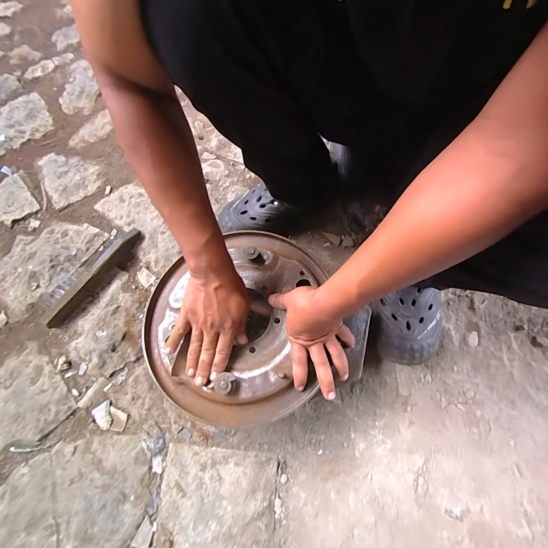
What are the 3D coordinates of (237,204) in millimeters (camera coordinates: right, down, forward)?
(-75, -142, 553)

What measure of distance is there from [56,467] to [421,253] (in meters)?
0.608

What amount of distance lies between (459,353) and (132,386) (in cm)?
58.9

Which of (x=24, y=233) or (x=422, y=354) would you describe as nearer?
(x=422, y=354)

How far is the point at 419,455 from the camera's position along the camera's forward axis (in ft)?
1.455

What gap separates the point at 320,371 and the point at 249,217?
317 mm

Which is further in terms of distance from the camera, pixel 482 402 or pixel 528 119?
pixel 482 402

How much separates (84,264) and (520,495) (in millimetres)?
860

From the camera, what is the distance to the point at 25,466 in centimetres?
43.0

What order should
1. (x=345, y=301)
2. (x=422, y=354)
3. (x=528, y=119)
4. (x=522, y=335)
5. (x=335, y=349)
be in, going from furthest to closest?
(x=522, y=335) > (x=422, y=354) > (x=335, y=349) > (x=345, y=301) > (x=528, y=119)

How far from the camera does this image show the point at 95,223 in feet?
1.943

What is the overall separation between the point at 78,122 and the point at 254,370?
2.556 ft

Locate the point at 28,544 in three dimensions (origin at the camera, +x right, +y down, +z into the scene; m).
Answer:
(-0.351, 0.387, 0.389)

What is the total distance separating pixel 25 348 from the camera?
0.503m

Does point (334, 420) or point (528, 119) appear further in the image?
point (334, 420)

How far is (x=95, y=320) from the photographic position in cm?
51.0

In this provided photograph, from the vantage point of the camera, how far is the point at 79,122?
70.3cm

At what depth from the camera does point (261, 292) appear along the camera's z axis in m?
0.446

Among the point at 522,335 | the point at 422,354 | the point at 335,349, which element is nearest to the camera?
the point at 335,349

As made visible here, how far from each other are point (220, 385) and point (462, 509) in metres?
0.413

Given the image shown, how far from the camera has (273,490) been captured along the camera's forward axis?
1.358 ft

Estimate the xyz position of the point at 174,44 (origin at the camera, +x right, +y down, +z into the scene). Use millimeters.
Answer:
(-73, -168, 199)

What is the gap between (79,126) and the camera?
700 millimetres
